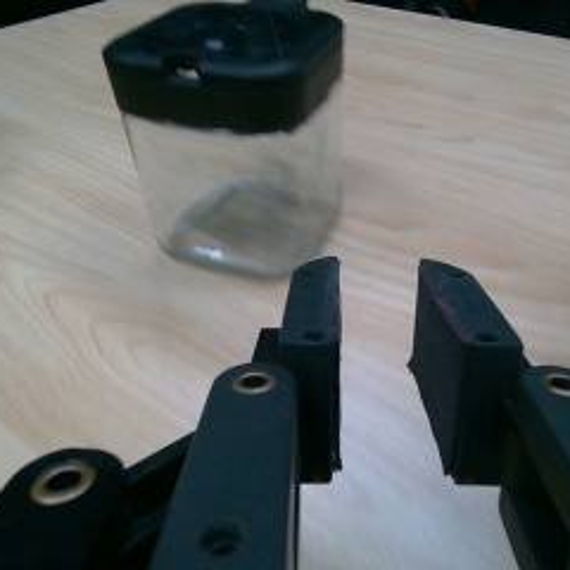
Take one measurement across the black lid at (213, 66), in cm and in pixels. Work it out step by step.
Physical size ≈ 8.2 cm
Edge pixels: (105, 63), (340, 71)
Size in the image = sqrt((340 - 105)^2 + (71 - 63)^2) = 235 px
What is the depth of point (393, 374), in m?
0.18
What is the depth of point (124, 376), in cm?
18.0
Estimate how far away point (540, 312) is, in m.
0.20
